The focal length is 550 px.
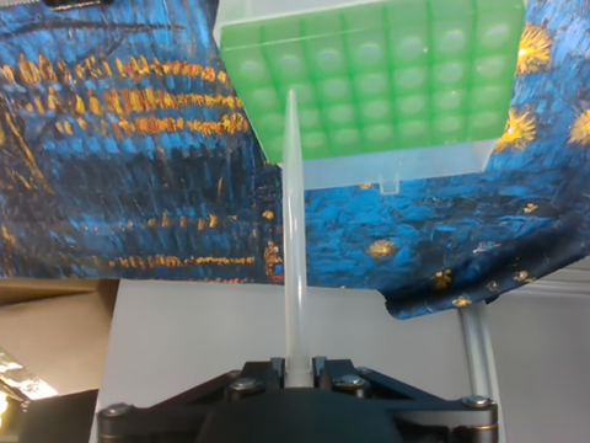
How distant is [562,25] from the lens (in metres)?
0.38

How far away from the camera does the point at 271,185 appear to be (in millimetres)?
565

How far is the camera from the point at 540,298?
810 mm

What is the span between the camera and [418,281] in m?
0.76

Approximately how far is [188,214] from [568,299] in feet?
1.86

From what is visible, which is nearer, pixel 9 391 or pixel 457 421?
pixel 457 421

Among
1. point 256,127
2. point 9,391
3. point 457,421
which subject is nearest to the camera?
point 457,421

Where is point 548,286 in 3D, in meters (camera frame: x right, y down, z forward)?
(0.362, 0.092, 0.789)

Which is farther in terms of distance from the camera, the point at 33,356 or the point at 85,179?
the point at 33,356

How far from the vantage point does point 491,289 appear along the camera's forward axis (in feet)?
2.23

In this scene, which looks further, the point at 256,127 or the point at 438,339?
the point at 438,339

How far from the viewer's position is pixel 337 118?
0.26 metres

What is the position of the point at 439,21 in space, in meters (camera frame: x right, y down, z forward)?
(0.056, -0.078, 0.216)

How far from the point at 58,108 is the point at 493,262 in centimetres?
51.1

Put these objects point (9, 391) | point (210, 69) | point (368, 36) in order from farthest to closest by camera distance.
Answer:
point (9, 391), point (210, 69), point (368, 36)

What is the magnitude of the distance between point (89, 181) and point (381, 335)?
439 millimetres

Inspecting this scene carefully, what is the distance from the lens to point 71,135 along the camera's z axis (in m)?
0.50

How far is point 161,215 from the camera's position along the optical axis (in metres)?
0.63

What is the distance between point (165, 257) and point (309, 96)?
1.691 ft

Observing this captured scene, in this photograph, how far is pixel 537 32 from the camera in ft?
1.27

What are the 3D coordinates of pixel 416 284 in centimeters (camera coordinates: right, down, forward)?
(16.8, 8.8, 76.8)

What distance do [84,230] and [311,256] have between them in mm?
277

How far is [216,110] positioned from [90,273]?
16.14 inches
